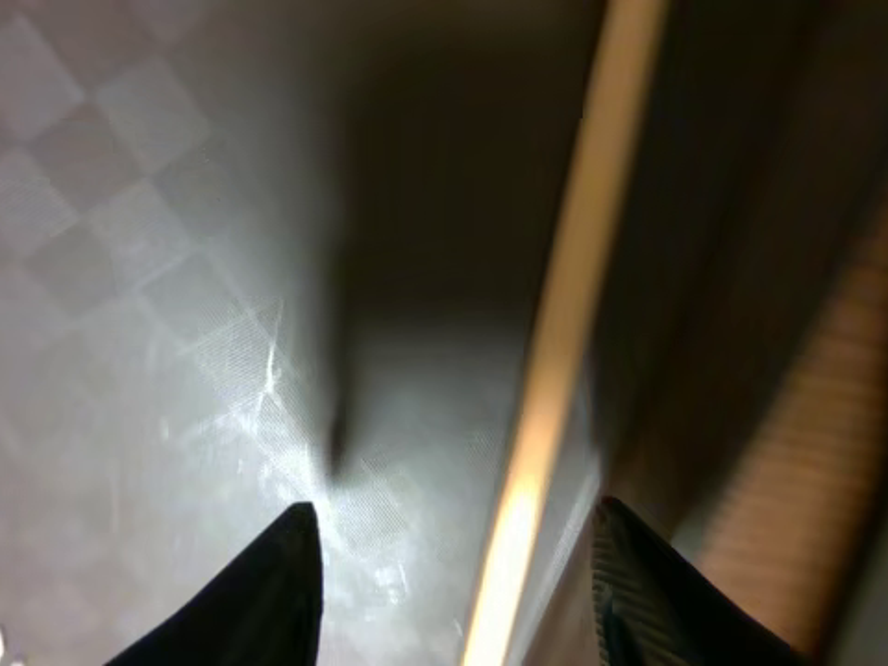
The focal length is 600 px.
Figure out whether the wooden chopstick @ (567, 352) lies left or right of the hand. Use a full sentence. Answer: With the gripper as reference, the wooden chopstick @ (567, 352) sits to the right.
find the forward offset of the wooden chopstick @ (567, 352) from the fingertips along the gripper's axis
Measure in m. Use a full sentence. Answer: Along where the gripper points, the separation between its tips and the wooden chopstick @ (567, 352) is 0.018 m.
